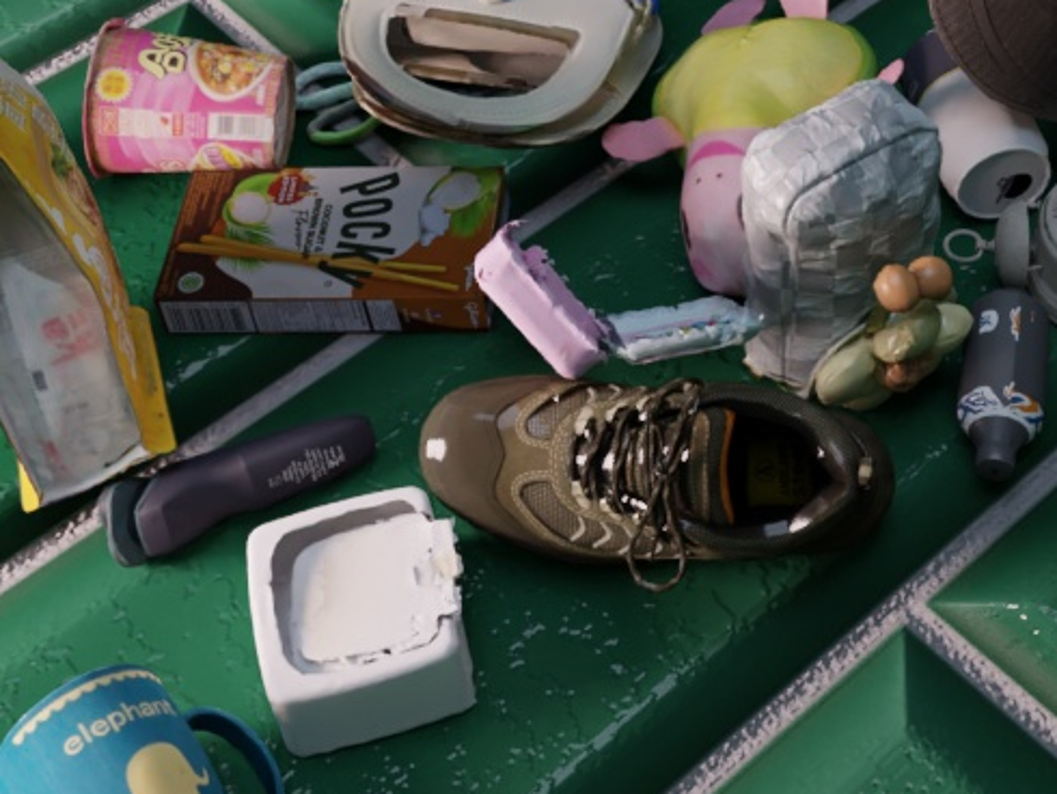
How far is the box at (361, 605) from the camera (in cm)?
95.2
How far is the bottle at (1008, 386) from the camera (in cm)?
104.8
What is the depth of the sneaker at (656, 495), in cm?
94.7
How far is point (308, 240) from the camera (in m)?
1.130
